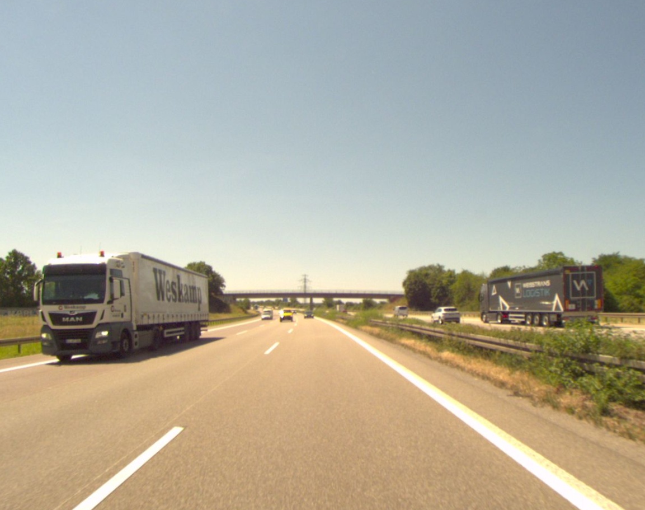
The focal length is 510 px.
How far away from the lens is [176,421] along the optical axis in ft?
25.0

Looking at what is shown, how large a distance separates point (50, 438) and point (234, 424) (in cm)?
254

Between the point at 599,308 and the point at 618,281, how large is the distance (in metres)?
1.98

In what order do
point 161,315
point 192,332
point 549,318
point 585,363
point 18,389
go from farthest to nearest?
point 549,318 > point 192,332 > point 161,315 > point 18,389 > point 585,363

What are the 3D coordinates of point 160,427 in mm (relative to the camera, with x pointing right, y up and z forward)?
(-2388, -2540, 7239)

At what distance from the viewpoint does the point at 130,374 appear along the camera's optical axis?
1373 cm

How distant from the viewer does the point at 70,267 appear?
57.8 feet

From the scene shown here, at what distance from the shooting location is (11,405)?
9.56 m

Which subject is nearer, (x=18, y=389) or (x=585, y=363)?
(x=585, y=363)

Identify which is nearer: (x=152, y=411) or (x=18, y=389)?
(x=152, y=411)

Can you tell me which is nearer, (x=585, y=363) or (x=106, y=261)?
(x=585, y=363)

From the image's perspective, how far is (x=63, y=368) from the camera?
1590cm

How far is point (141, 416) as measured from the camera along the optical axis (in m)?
8.19

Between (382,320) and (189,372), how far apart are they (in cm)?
2098

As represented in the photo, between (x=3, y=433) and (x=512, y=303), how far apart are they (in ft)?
128

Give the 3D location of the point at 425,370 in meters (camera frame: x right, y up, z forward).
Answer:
(2.64, -2.96, 12.79)

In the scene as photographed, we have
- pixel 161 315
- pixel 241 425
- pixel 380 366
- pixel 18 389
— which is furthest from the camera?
pixel 161 315

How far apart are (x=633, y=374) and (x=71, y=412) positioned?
8.88m

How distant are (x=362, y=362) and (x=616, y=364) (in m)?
8.34

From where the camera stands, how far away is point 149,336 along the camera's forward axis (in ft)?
68.4

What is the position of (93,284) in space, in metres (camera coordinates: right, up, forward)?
(-8.70, -1.16, 19.33)

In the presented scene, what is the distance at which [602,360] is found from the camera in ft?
25.7

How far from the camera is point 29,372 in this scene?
15533 millimetres
